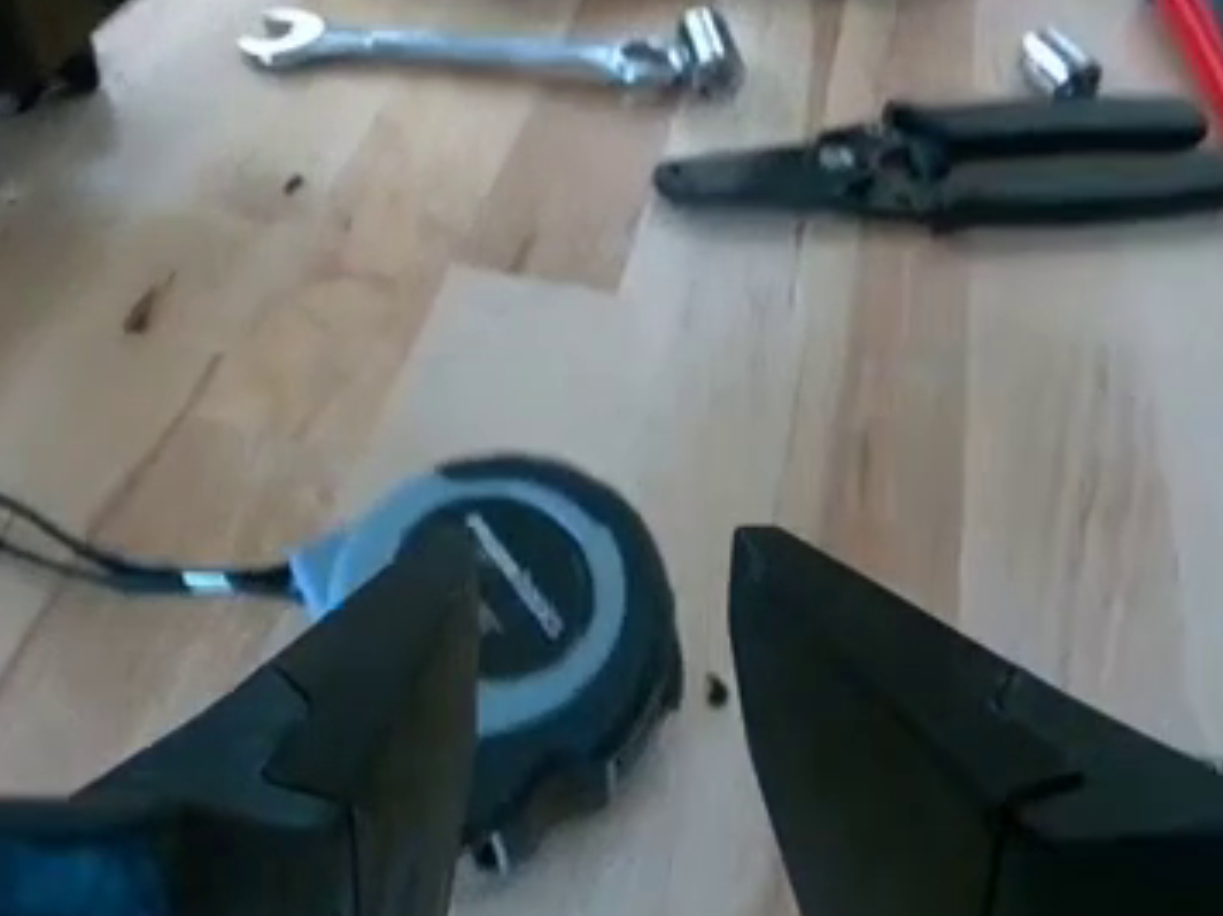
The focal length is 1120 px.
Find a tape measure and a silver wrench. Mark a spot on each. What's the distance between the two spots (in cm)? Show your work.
Tape measure: pixel (583, 666), depth ≈ 17.9 cm
Silver wrench: pixel (673, 63), depth ≈ 34.9 cm
Difference in the image plane ≈ 15.0 cm
Depth difference = 34.9 - 17.9 = 17.0 cm
Total distance = √(difference in the image plane² + depth difference²) = √(15.0² + 17.0²) = 22.7 cm
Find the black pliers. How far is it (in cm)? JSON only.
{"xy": [1018, 163], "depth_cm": 31.2}
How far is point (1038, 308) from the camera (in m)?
0.282
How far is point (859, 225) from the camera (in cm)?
30.3
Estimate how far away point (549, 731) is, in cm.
17.3
